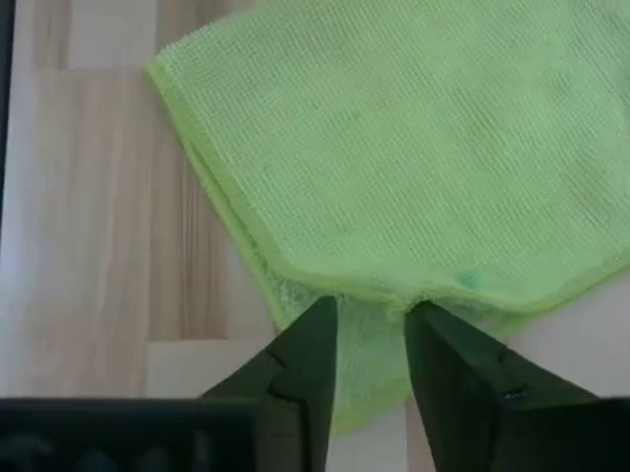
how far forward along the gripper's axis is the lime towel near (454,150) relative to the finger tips about 6 cm
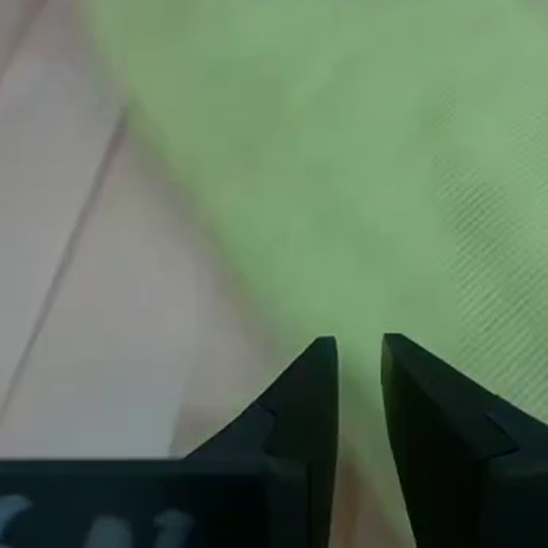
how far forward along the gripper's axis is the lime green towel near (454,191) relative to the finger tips about 5 cm
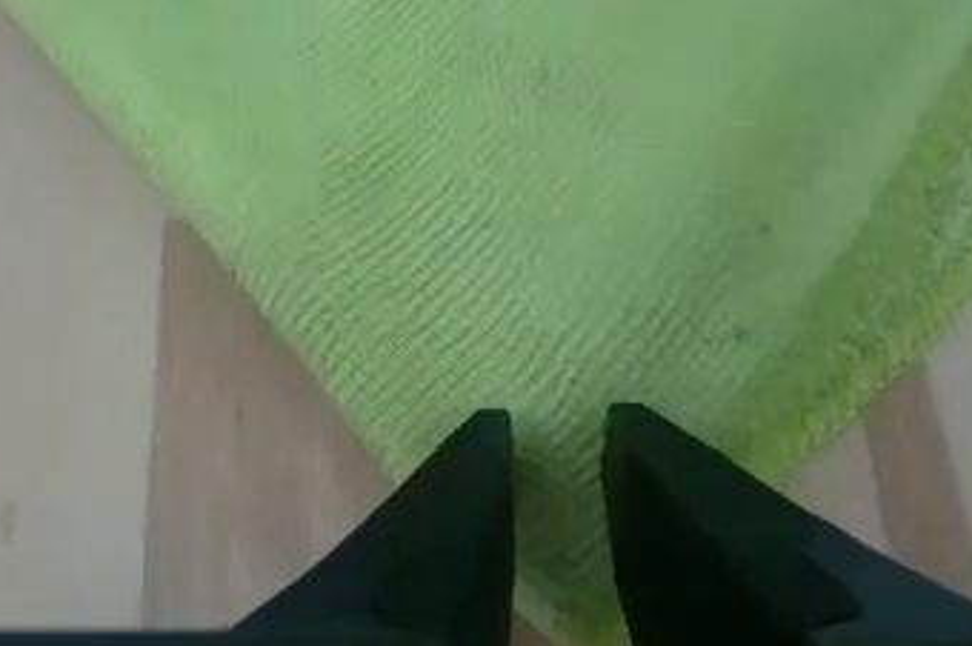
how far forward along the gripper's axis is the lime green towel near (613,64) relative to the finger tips about 3 cm
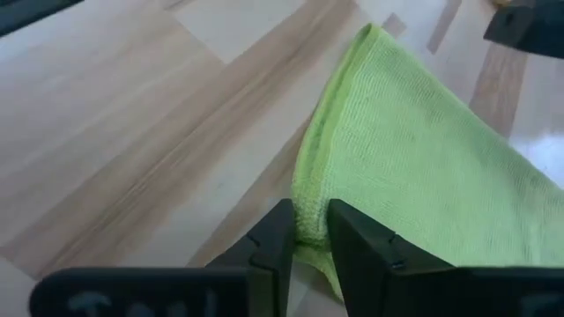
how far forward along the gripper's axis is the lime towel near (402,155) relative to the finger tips about 5 cm
